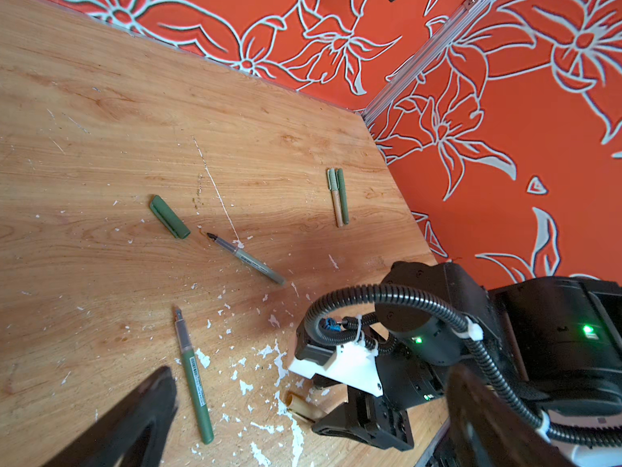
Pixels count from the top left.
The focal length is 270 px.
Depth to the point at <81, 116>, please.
31.5 cm

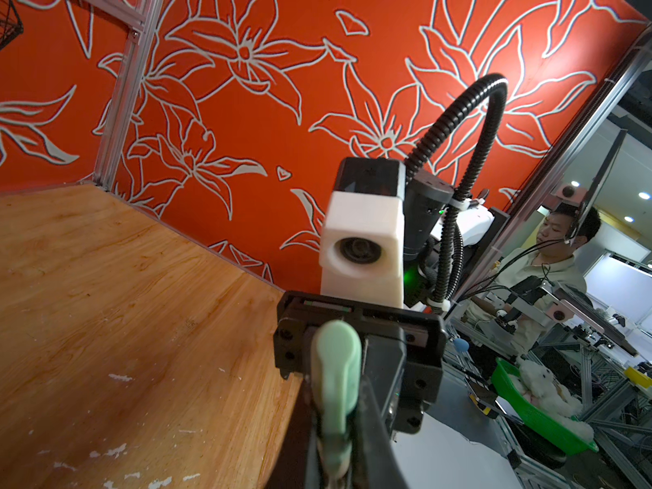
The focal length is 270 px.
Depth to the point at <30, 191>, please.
57.4 cm

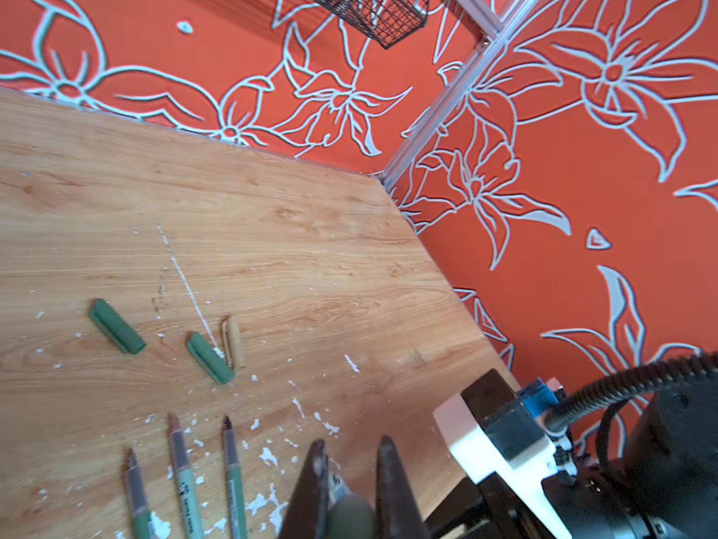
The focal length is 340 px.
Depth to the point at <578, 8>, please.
66.1 cm

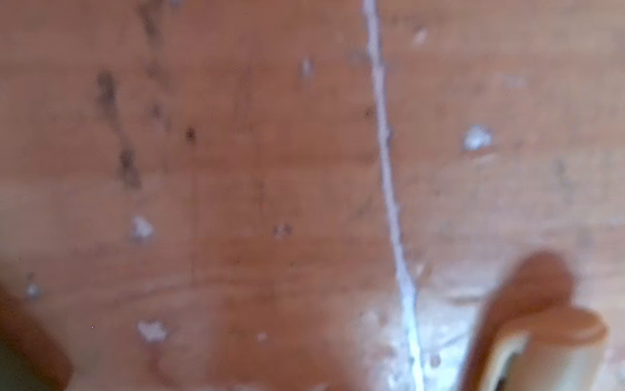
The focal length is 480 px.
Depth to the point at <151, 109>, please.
7.2 cm

